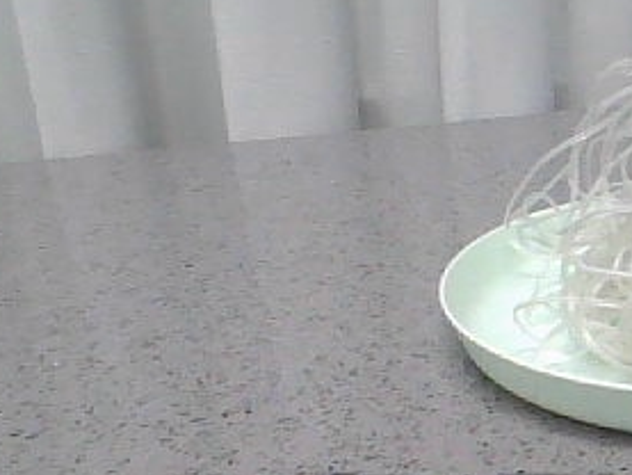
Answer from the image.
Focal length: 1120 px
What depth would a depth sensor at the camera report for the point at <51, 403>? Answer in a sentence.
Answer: The distance between the lens and the point at <51, 403> is 388mm.
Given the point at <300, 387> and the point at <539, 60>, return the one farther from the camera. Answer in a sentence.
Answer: Looking at the point at <300, 387> and the point at <539, 60>, the one further back is the point at <539, 60>.
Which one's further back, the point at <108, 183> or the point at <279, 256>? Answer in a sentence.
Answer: Given the point at <108, 183> and the point at <279, 256>, the farther one from the lens is the point at <108, 183>.
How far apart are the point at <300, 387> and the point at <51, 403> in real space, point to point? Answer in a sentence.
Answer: The estimated distance from the point at <51, 403> to the point at <300, 387> is 83mm.
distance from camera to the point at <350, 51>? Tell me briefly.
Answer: The point at <350, 51> is at a depth of 727mm.
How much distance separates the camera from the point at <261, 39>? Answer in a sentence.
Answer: In this image, the depth of the point at <261, 39> is roughly 709mm.
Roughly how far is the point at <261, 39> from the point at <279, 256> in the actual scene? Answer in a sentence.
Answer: A string stretched from the point at <261, 39> to the point at <279, 256> would measure 245mm.
